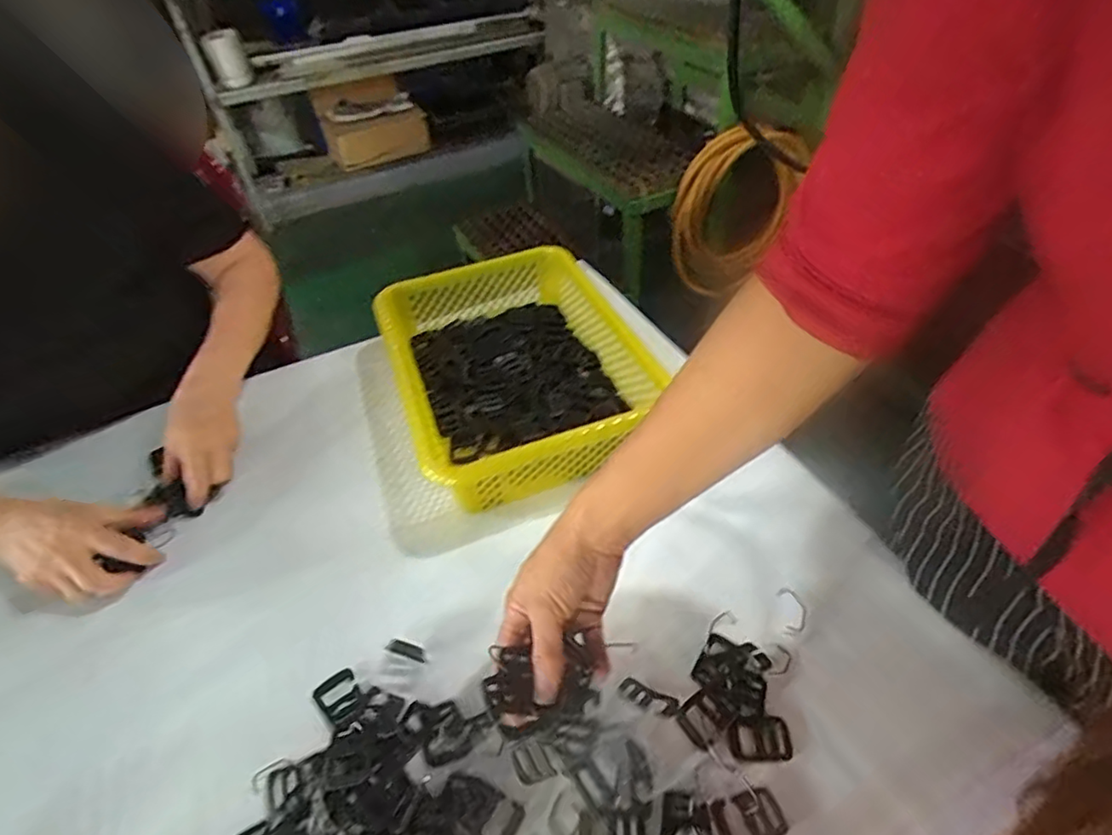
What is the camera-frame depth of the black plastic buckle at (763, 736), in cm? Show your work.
Edges: (726, 738), (791, 738)
True span parallel to the image plane ≈ 4.6 cm
Span in the image = 791 − 726 = 65 px
Focal length ≈ 600 px
Distance from the camera = focal length × true span ÷ span in the image = 600 × 4.6 ÷ 65 = 42.5 cm
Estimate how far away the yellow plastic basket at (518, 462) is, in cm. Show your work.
Edges: (415, 454), (671, 377)
True span parallel to the image plane ≈ 30.7 cm
Span in the image = √((671 − 415)² + (454 − 377)²) = 267 px
Distance from the camera = focal length × true span ÷ span in the image = 600 × 30.7 ÷ 267 = 69.0 cm
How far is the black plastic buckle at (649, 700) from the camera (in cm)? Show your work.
Edges: (618, 686), (677, 713)
True span parallel to the image plane ≈ 4.8 cm
Span in the image = √((677 − 618)² + (713 − 686)²) = 65 px
Distance from the camera = focal length × true span ÷ span in the image = 600 × 4.8 ÷ 65 = 44.3 cm
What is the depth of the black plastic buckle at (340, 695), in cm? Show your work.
Edges: (319, 712), (360, 686)
True span parallel to the image plane ≈ 3.8 cm
Span in the image = √((360 − 319)² + (712 − 686)²) = 49 px
Distance from the camera = focal length × true span ÷ span in the image = 600 × 3.8 ÷ 49 = 46.5 cm
